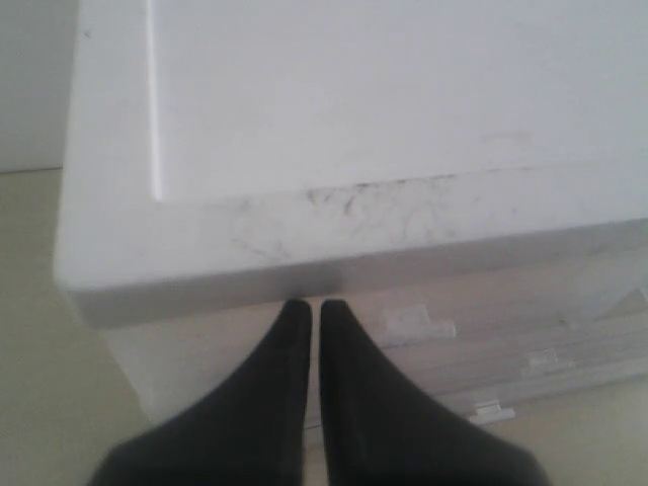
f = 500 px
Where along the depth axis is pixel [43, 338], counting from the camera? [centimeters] 33.0
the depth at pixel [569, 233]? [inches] 4.8
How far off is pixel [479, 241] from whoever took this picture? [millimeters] 116
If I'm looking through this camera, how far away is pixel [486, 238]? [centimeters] 11.6
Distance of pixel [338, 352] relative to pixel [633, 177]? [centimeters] 9.4
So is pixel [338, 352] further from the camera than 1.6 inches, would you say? yes
